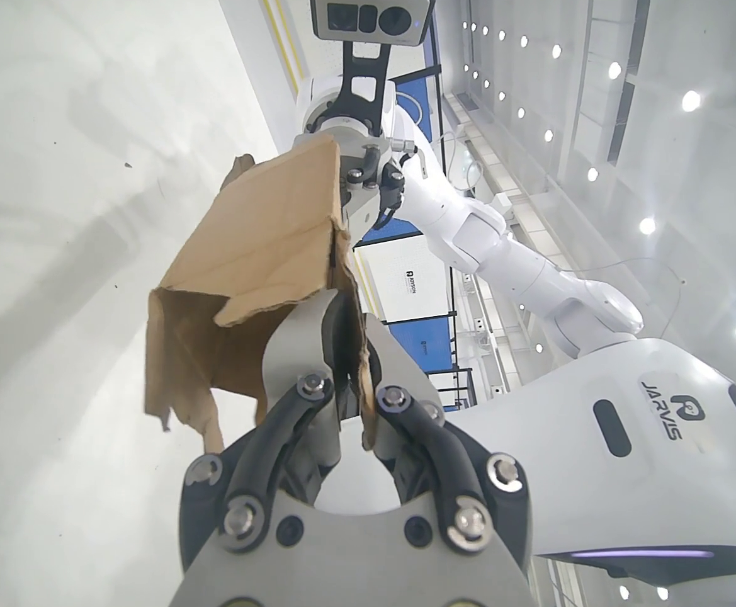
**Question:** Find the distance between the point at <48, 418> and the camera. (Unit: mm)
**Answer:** 169 mm

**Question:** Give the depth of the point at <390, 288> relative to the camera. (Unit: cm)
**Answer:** 398.8 cm

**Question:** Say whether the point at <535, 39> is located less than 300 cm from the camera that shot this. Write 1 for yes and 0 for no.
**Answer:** 0

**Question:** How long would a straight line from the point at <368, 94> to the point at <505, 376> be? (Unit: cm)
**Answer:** 564.1 cm

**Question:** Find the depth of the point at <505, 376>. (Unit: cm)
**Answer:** 516.9 cm

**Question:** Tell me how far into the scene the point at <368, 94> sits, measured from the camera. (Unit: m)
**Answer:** 0.251 m

